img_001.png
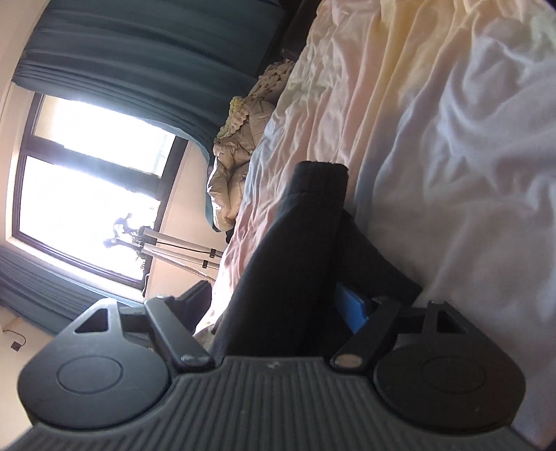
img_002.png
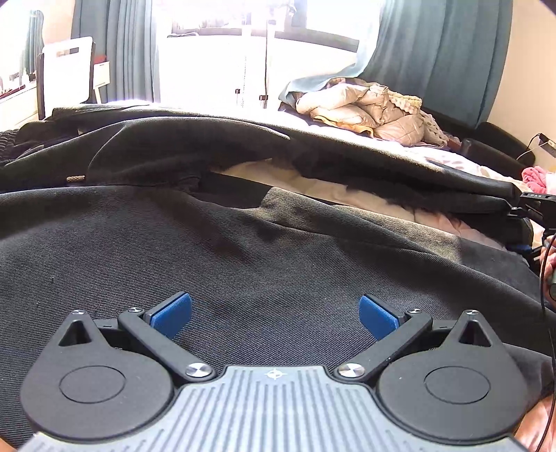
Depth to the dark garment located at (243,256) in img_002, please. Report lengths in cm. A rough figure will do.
19

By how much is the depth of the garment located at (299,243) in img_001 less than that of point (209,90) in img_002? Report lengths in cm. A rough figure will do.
130

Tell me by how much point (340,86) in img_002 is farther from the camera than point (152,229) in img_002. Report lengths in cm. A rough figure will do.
84

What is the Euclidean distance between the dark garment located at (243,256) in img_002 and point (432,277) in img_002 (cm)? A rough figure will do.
17

